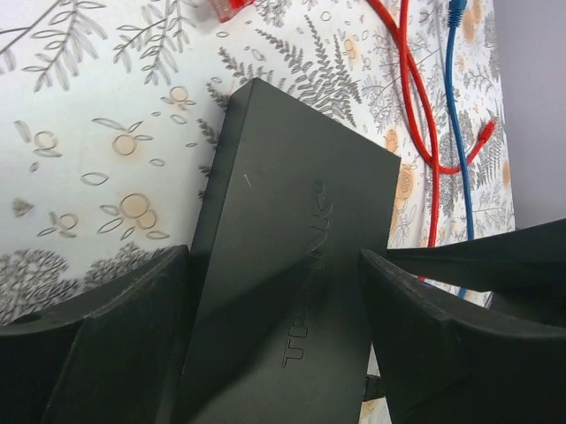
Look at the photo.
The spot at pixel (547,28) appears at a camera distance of 46.5 cm.
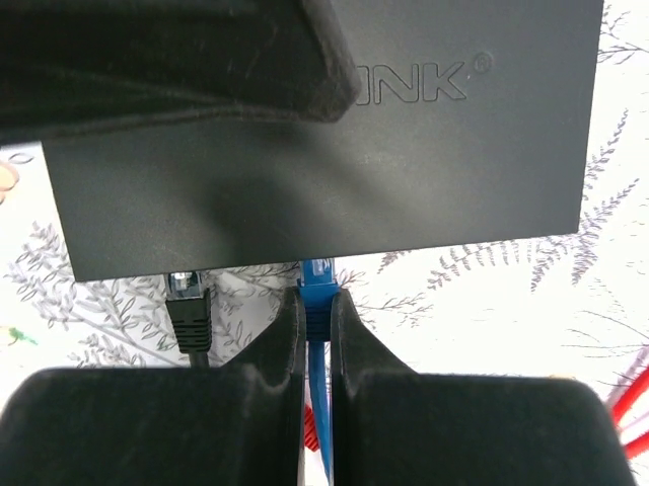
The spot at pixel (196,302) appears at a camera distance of 13.3 cm.
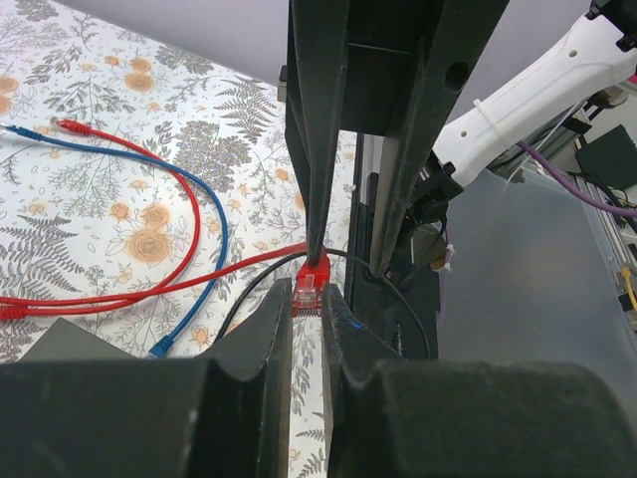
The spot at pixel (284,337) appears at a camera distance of 9.4 cm.
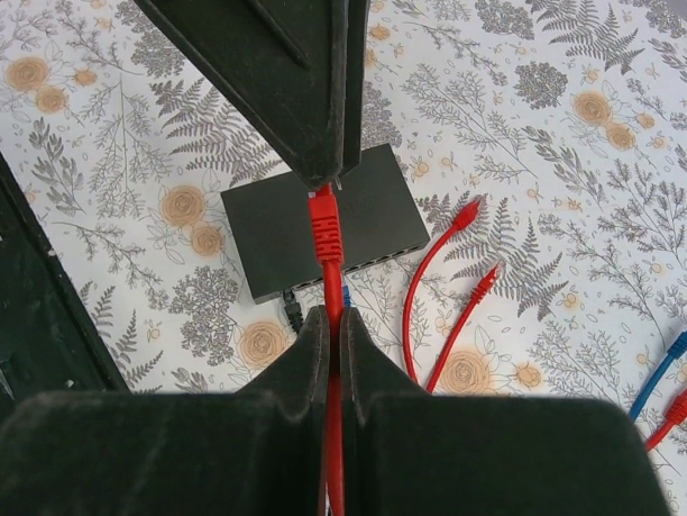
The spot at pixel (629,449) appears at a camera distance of 3.2 cm.
